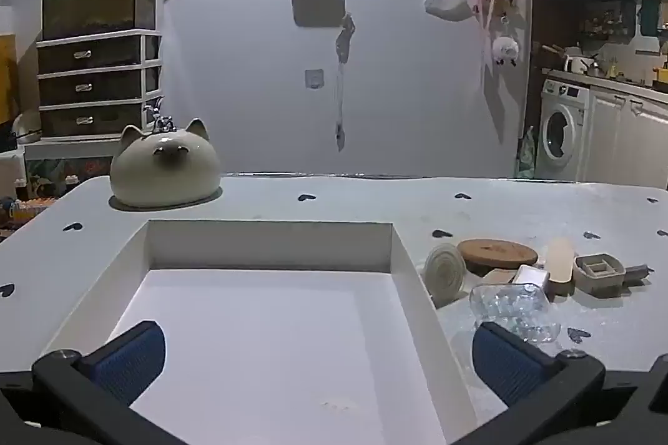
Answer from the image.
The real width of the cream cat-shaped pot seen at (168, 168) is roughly 0.109 metres.
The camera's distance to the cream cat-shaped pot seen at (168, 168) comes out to 0.646 metres.
